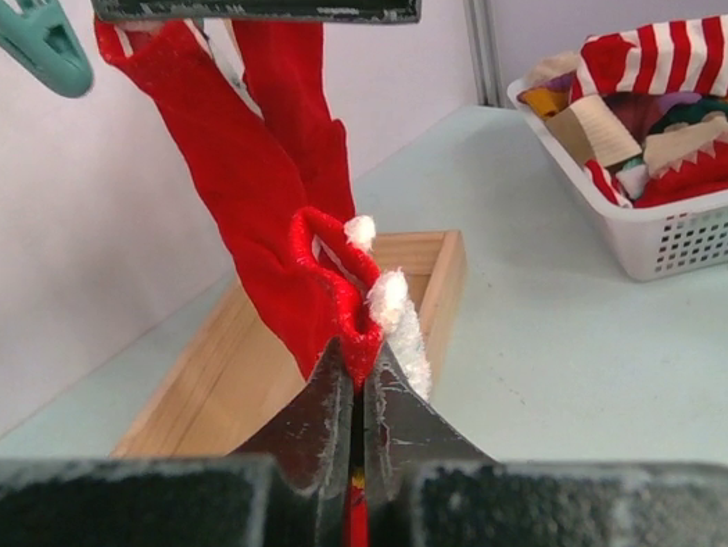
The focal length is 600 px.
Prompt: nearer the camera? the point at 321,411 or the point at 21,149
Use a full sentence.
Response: Depth-wise, of the point at 321,411 and the point at 21,149, the nearer is the point at 321,411.

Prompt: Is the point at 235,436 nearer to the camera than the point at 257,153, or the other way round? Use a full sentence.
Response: Comparing the point at 257,153 with the point at 235,436, the nearer to the camera is the point at 257,153.

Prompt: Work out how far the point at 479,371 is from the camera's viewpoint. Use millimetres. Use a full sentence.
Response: The depth of the point at 479,371 is 523mm.

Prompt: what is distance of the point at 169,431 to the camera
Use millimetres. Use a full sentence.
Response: The point at 169,431 is at a depth of 526mm.

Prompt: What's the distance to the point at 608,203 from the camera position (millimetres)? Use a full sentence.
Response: From the lens, the point at 608,203 is about 496mm away.

